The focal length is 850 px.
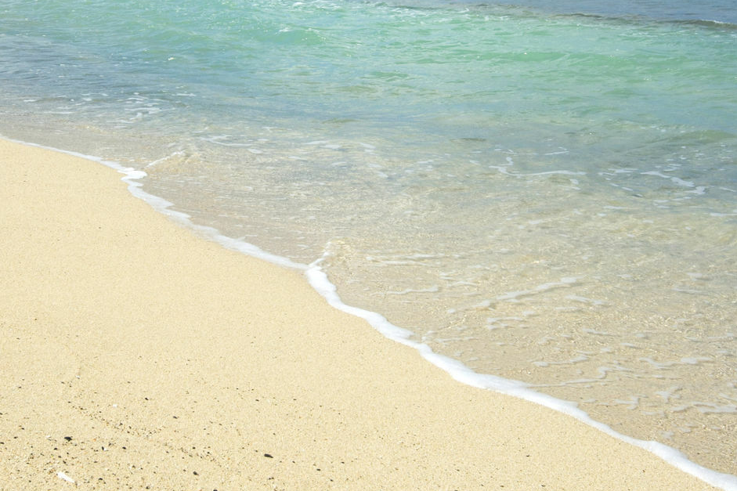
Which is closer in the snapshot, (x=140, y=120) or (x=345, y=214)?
(x=345, y=214)

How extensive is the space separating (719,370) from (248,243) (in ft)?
8.92

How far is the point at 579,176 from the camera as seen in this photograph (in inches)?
284

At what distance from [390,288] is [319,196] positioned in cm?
175

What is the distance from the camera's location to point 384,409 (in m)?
3.49

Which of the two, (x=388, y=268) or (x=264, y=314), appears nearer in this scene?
(x=264, y=314)

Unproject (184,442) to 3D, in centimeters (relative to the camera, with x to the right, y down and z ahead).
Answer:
(-65, 70, 299)

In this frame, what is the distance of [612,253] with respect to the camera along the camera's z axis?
5575 mm

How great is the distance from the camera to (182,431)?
3061mm

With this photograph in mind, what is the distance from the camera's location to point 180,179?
6.67m

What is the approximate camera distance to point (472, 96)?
401 inches

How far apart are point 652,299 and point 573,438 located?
166cm

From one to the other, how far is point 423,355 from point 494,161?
3.77m

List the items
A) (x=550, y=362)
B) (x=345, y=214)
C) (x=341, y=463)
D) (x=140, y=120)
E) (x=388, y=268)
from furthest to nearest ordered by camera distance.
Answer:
(x=140, y=120)
(x=345, y=214)
(x=388, y=268)
(x=550, y=362)
(x=341, y=463)

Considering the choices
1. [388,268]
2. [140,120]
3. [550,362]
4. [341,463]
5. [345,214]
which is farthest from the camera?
[140,120]

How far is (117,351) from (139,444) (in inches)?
29.9

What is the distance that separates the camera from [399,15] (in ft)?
57.4

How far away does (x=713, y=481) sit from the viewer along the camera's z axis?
3374mm

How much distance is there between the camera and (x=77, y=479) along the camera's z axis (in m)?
2.63

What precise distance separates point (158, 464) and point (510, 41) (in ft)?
40.6

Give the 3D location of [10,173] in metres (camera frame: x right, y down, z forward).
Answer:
(-2.69, -0.54, 6.12)

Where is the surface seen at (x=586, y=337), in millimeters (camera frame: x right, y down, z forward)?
(1059, 452, 4430)

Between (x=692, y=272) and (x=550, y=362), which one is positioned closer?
(x=550, y=362)
